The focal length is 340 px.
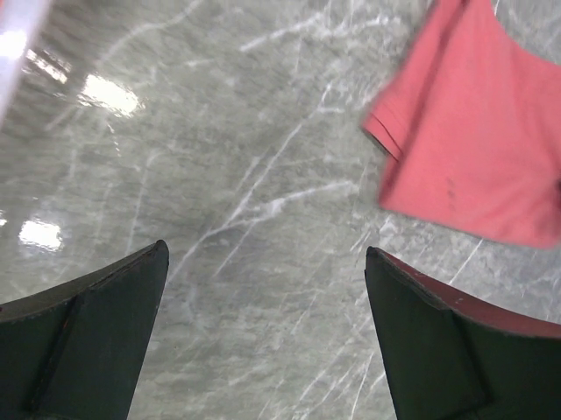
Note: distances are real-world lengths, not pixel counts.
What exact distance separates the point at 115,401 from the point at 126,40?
0.224 meters

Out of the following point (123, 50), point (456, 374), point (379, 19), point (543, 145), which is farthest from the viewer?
point (543, 145)

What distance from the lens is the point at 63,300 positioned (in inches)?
3.33

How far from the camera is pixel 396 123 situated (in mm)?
348

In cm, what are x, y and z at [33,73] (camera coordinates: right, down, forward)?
(-15.4, -8.8, 21.3)

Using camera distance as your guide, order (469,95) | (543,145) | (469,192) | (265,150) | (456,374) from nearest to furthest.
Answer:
(456,374) → (265,150) → (469,95) → (469,192) → (543,145)

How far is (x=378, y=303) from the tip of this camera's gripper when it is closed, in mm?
50

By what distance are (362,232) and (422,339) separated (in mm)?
268

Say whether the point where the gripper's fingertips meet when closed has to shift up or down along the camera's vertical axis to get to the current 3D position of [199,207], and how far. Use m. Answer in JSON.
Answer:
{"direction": "up", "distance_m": 0.021}

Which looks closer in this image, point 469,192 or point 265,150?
point 265,150

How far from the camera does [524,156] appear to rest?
1.417 feet

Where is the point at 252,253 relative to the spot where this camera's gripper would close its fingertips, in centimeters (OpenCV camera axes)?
(-1.7, 1.9, 15.5)

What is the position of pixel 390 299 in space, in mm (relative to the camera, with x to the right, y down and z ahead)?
(38, 30, 117)

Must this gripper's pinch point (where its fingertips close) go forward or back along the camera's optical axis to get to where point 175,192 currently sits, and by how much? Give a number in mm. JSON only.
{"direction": "forward", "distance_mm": 116}

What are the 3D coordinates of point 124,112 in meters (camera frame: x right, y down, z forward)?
(-0.109, -0.070, 0.240)

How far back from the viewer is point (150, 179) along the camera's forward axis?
255mm

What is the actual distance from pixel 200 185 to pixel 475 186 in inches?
12.86

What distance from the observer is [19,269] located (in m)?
0.229

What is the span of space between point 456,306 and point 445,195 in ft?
1.117

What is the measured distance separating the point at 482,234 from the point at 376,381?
0.228 metres

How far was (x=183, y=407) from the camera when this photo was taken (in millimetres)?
302

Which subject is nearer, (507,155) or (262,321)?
(262,321)

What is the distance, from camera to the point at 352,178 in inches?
13.26

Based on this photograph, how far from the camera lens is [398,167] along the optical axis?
35.6 cm

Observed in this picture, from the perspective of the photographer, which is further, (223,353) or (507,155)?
(507,155)

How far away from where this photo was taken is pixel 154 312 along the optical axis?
13.6 cm

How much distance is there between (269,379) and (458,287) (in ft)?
0.899
